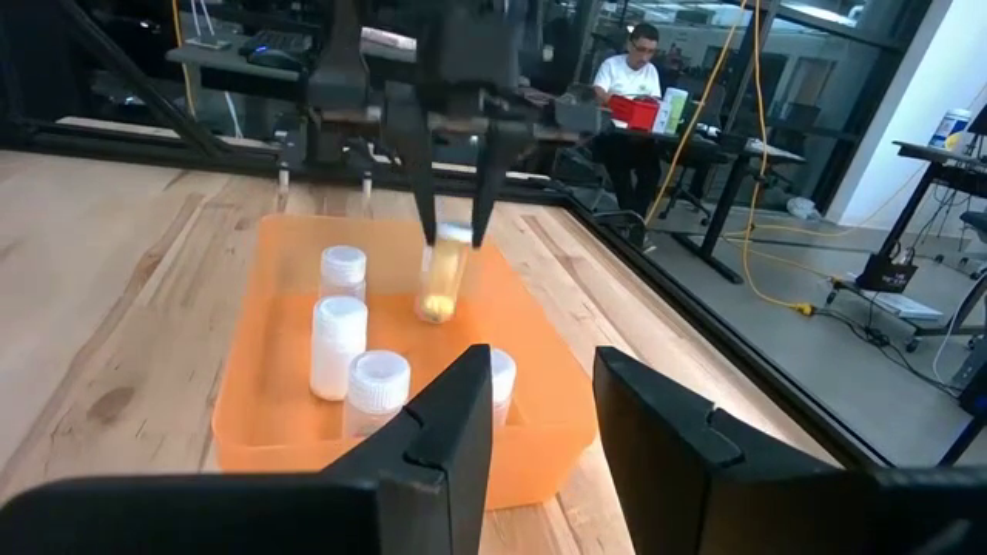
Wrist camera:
**If we cropped this photo down to only its left half, would the pill bottle near (x=341, y=310) still be in it?**
yes

**With the photo rotated by one half turn, is the pill bottle near (x=341, y=310) to the left or right of the cap near (x=501, y=363)?**
right

**In top-left-origin pixel coordinates, is the y of the translucent bottle near (x=443, y=259) minus the y of the cap near (x=501, y=363) positive or negative?**
negative

